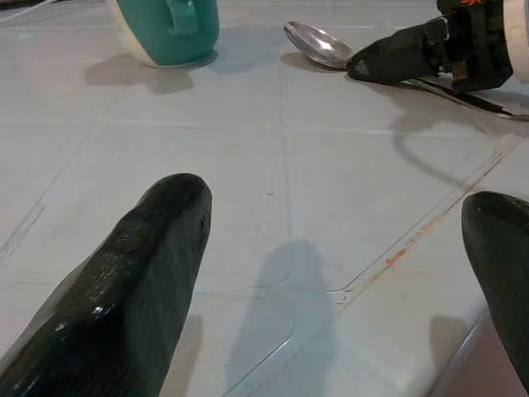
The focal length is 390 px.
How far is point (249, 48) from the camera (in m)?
0.337
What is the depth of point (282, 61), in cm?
30.8
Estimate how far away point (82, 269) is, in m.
0.061
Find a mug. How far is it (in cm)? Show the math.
Position in the image: (161, 5)
Edges: (111, 7), (217, 7)
Span in the image = 217 - 111 = 106 px
Physical span: about 7.1 cm
Depth = focal length * physical span / span in the image = 390 * 7.1 / 106 = 26.1 cm
